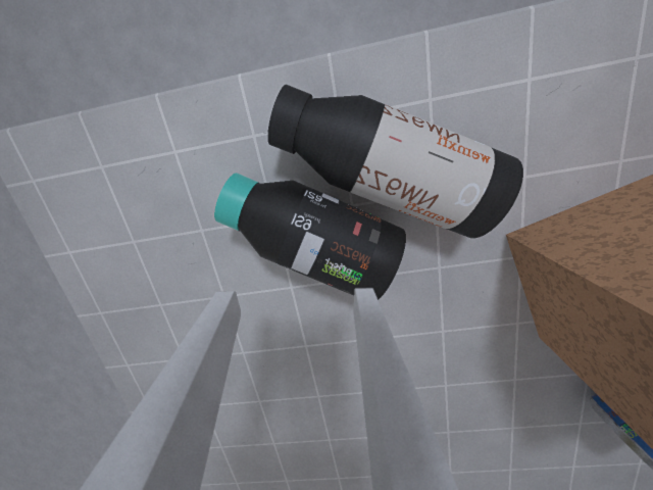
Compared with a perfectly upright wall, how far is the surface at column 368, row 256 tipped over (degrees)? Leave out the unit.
70
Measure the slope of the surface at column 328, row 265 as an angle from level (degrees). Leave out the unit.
12
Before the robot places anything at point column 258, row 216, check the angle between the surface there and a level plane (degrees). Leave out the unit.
31
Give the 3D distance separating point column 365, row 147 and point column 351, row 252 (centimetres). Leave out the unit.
5.0
